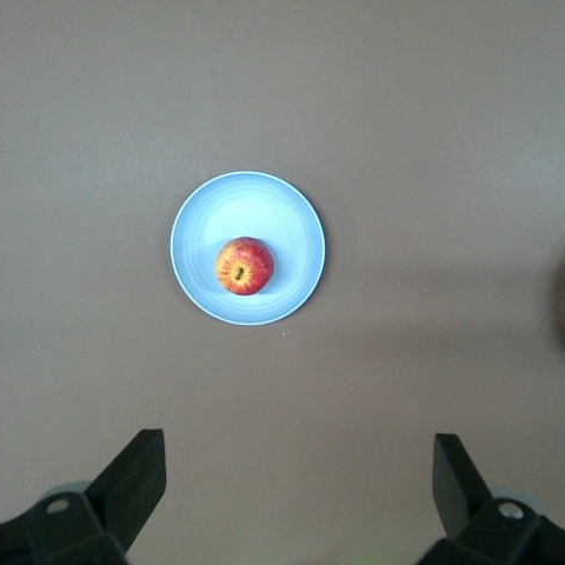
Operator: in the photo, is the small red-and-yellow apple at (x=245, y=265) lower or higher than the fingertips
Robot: higher
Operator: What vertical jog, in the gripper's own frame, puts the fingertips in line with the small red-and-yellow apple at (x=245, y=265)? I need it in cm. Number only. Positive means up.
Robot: 5.5
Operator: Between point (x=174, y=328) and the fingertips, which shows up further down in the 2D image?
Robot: the fingertips
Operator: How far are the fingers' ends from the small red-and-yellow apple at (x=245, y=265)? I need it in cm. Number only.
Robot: 41.2
